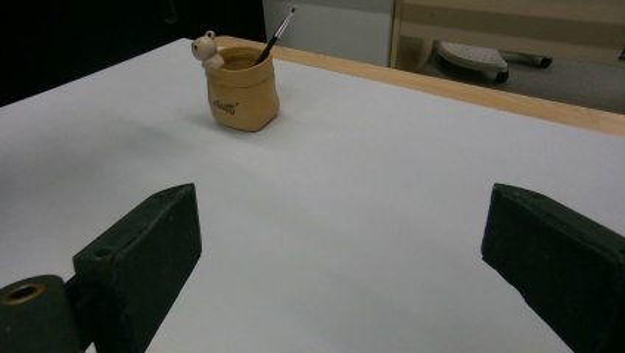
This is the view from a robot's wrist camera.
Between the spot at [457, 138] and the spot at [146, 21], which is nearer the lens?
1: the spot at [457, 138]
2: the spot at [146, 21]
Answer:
1
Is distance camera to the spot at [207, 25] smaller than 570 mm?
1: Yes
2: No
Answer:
2
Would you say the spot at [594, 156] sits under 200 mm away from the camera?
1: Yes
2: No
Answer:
2
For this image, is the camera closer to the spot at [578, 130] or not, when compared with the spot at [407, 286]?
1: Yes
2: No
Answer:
2
